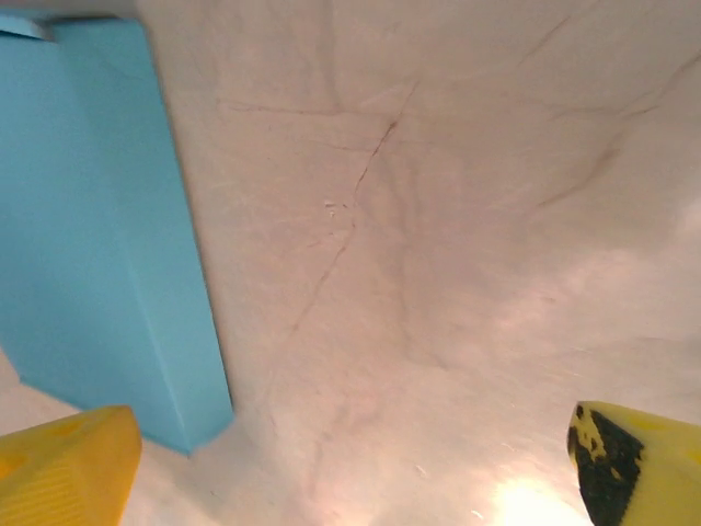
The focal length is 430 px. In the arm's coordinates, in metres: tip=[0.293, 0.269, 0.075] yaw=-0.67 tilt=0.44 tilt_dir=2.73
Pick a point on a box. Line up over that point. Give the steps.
Box: at (99, 218)
Where the gripper would land: (429, 277)
Error right in the image ≈ -0.109 m
Error up in the image ≈ 0.016 m
Image right, in the arm's axes = (cos(yaw), sin(yaw)) = (cos(-0.67), sin(-0.67)) = (0.784, -0.621)
Image up, in the arm's axes = (-sin(yaw), cos(yaw)) = (0.621, 0.784)
Move = error right · image right + error up · image up = -0.109 · (0.784, -0.621) + 0.016 · (0.621, 0.784) = (-0.076, 0.080) m
New position = tip + move = (0.293, 0.269) + (-0.076, 0.080) = (0.217, 0.349) m
Length of the move = √((-0.076)² + 0.080²) = 0.110 m
Lined up before the move (within 0.02 m)? 0.110 ≥ 0.02, so no
